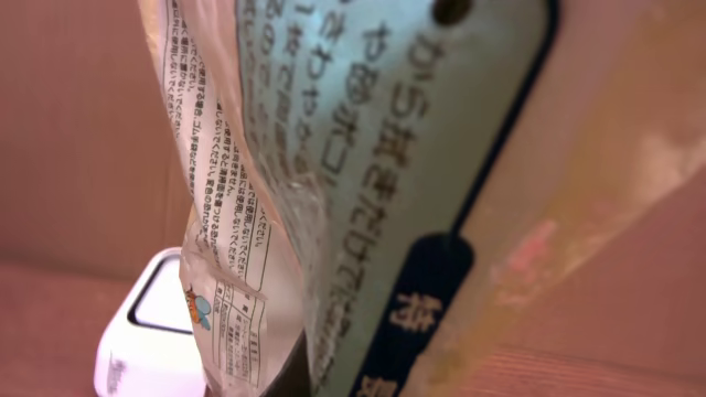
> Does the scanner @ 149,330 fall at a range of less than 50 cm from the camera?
Yes
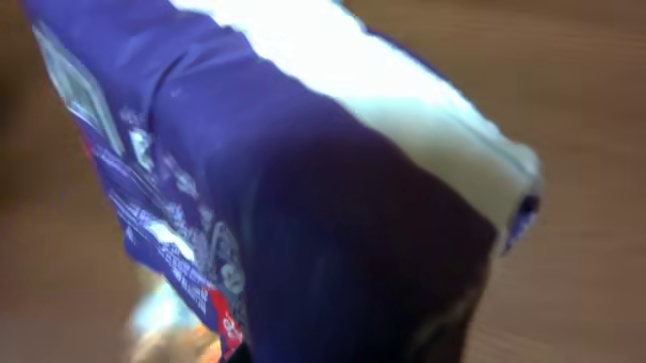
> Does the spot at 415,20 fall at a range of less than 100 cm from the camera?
Yes
